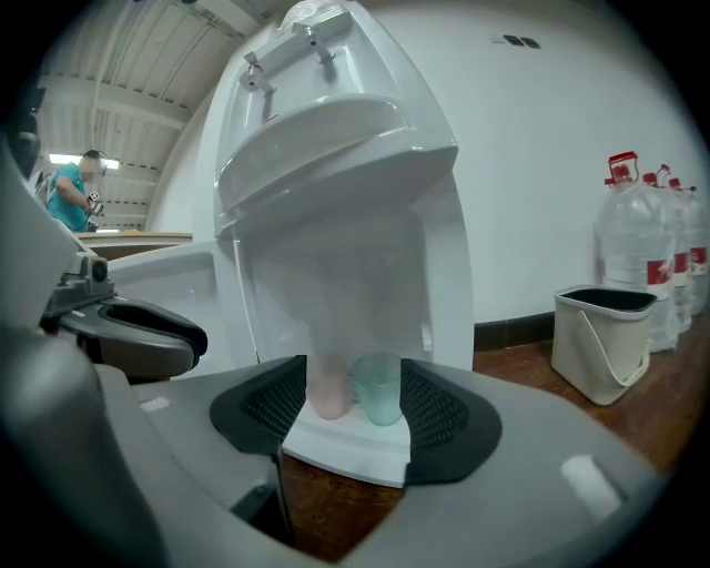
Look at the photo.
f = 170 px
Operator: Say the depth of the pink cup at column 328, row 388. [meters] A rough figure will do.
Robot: 0.21 m
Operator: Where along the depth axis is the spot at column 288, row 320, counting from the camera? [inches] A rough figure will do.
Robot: 11 in
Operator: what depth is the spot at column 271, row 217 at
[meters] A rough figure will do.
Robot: 0.17 m
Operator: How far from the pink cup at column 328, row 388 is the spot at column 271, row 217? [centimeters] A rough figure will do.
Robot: 24 cm
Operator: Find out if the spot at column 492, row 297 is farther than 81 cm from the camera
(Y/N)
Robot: N
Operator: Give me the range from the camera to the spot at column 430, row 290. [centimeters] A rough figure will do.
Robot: 15 cm
